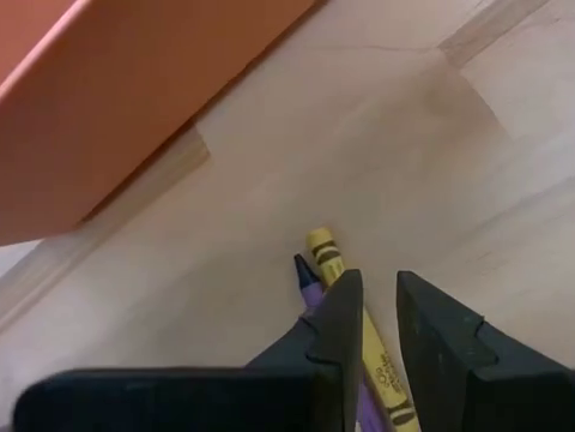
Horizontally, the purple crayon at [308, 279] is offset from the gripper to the left.
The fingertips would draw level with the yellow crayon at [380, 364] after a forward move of 14 mm.
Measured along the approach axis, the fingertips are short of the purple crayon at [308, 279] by 29 mm.
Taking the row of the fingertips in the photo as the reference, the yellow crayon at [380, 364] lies below it.
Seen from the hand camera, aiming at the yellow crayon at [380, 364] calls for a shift down.
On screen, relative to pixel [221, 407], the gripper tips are higher.
